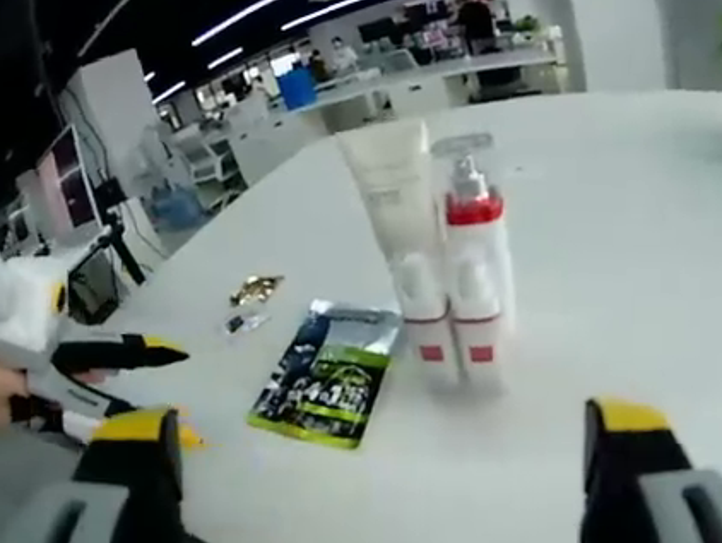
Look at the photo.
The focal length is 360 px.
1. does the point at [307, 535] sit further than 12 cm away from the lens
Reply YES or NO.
YES.
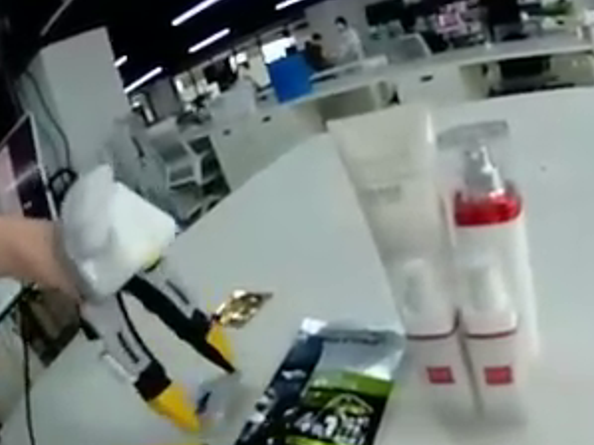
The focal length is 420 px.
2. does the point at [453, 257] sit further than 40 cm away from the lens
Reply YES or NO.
NO.
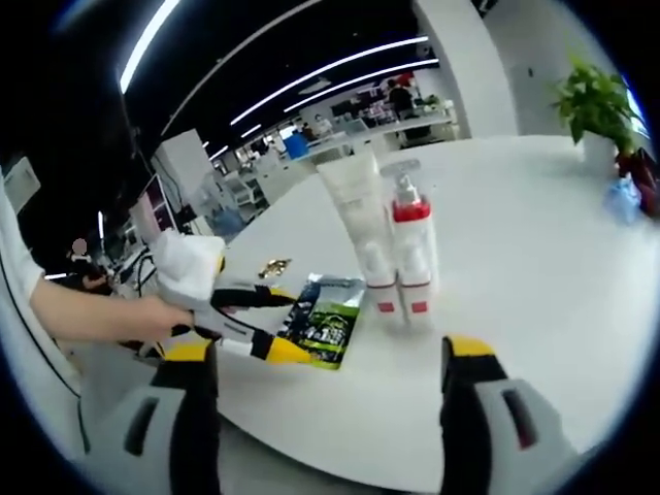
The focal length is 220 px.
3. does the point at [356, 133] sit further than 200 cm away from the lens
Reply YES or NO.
YES.
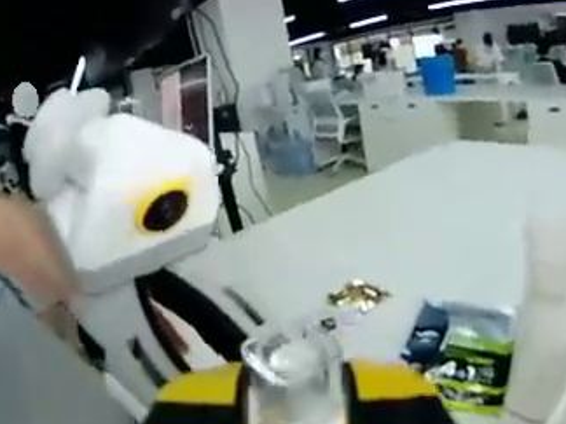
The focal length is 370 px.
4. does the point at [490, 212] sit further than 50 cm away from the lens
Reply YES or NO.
YES.
